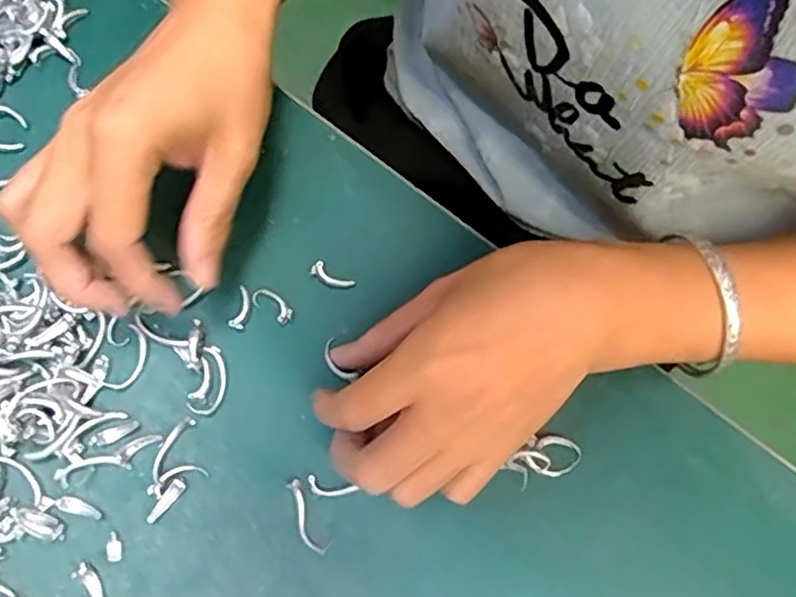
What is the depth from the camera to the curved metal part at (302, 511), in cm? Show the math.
Opposite edges: (292, 479), (318, 555)
Physical span across the line of sight ≈ 3.4 cm
Apparent span = √((318 − 292)² + (555 − 479)²) = 80 px
Focal length ≈ 640 px
Distance = focal length × physical span / apparent span = 640 × 3.4 / 80 = 27.2 cm
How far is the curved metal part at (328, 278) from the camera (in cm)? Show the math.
Opposite edges: (314, 262), (353, 287)
Physical span across the line of sight ≈ 2.1 cm
Apparent span = √((353 − 314)² + (287 − 262)²) = 46 px
Distance = focal length × physical span / apparent span = 640 × 2.1 / 46 = 29.2 cm
